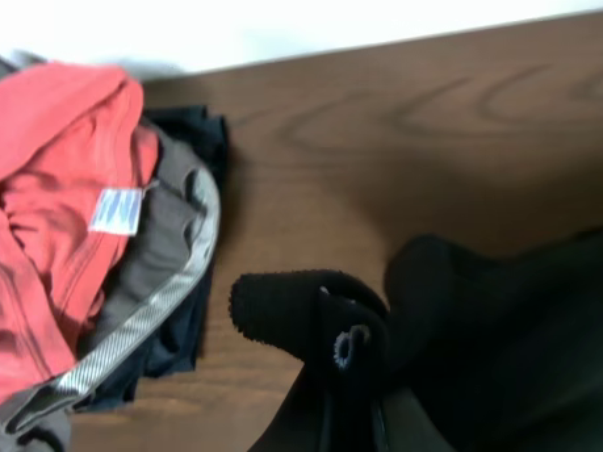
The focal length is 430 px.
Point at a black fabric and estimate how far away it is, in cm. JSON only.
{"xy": [166, 354], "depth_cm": 32.5}
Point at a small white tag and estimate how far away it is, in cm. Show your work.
Location: (116, 217)
Opposite edges: (112, 232), (119, 189)
Span in the image = sqrt((119 - 112)^2 + (232 - 189)^2) = 44 px
Real span ≈ 3.1 cm
Depth = focal length * real span / span in the image = 430 * 3.1 / 44 = 30.3 cm
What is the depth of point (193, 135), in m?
0.412
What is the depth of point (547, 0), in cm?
45.2
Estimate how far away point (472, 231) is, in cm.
39.1
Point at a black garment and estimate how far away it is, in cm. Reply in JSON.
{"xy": [582, 346], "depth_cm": 31.0}
